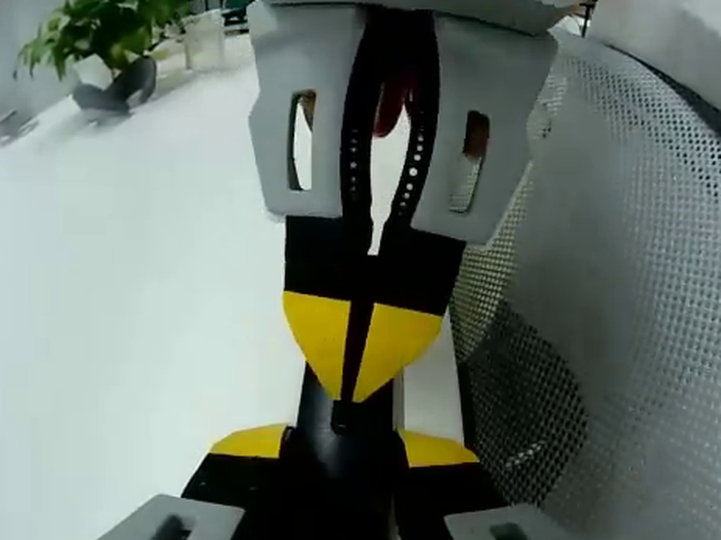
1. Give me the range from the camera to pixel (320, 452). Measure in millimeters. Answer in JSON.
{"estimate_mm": 105}
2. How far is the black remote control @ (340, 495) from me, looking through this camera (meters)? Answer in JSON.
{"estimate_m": 0.092}
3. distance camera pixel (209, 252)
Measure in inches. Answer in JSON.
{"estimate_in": 7.9}
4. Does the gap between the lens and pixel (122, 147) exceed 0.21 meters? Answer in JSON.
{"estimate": true}
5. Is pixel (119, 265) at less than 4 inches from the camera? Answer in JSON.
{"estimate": false}
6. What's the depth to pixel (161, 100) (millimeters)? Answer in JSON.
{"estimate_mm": 447}
